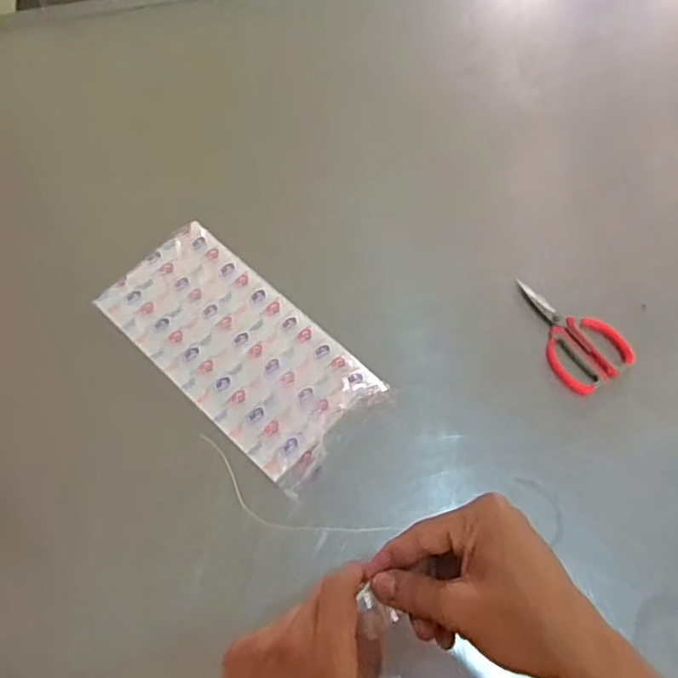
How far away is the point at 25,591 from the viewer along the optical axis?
631 millimetres

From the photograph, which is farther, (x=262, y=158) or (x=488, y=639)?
(x=262, y=158)

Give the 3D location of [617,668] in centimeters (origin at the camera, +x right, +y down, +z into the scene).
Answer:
(13.2, 15.6, 30.3)

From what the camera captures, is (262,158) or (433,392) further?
(262,158)

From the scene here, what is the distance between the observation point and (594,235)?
6.733 feet

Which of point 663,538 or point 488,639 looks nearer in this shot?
point 488,639

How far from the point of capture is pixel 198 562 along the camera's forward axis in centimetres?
62.4

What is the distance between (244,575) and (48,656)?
0.20 m

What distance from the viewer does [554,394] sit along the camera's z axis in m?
0.68

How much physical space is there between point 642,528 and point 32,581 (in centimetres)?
59.7

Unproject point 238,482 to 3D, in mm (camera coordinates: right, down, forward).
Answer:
(-102, 145, 648)

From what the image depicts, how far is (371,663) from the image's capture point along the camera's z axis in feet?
1.17

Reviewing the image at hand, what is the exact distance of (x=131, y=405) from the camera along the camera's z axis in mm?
695

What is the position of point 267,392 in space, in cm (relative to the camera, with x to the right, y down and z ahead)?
(-7.7, 5.7, 68.3)

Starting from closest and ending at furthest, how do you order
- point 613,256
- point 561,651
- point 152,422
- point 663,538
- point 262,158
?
point 561,651 → point 663,538 → point 152,422 → point 262,158 → point 613,256

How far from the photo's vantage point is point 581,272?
2130 millimetres

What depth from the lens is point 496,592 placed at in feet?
1.05

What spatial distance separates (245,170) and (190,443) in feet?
2.62

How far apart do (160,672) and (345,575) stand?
1.020 ft

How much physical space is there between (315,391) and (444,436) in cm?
14.3

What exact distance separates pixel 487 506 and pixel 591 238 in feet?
6.22

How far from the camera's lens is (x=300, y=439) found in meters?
0.65

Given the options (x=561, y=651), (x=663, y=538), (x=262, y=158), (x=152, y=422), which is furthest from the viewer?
(x=262, y=158)
